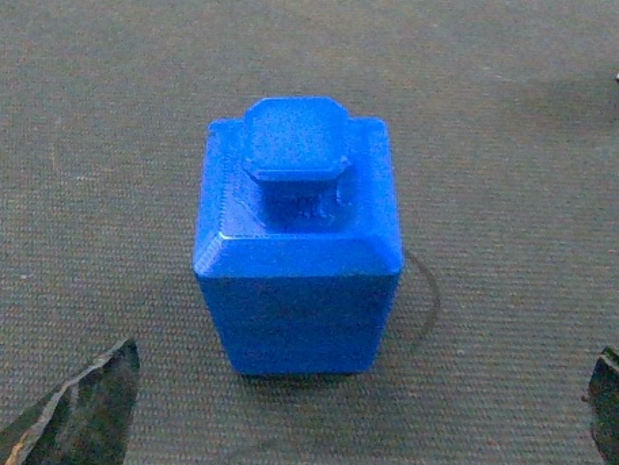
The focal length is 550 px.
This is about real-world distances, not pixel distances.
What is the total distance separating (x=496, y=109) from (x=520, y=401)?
0.136 metres

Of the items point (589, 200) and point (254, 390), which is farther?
point (589, 200)

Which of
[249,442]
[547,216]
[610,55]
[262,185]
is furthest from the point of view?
[610,55]

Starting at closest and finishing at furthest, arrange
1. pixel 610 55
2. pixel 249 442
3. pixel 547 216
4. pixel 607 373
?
1. pixel 607 373
2. pixel 249 442
3. pixel 547 216
4. pixel 610 55

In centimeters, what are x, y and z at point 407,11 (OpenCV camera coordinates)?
(5.3, -11.9, 29.8)

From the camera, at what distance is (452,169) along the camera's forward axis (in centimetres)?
23.2

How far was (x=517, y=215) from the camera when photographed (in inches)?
8.57

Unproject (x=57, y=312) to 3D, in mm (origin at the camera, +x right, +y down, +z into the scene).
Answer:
(-88, 28, 194)

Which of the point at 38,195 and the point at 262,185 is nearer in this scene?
the point at 262,185

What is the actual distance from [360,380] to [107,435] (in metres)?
0.103

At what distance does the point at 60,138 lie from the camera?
9.50 inches

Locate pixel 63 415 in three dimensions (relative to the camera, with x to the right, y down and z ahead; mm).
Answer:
(-36, 27, 80)

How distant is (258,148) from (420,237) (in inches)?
4.39

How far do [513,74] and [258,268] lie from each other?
0.200 m

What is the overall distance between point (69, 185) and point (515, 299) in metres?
0.179

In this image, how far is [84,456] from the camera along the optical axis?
8.4 cm

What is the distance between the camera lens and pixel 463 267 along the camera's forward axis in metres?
0.204

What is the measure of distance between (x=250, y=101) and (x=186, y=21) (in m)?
0.072

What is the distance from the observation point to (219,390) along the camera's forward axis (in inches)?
6.99

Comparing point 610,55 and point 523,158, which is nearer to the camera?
point 523,158

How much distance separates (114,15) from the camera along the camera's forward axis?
29.5 centimetres

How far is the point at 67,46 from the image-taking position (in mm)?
278

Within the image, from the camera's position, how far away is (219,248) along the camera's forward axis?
121 mm
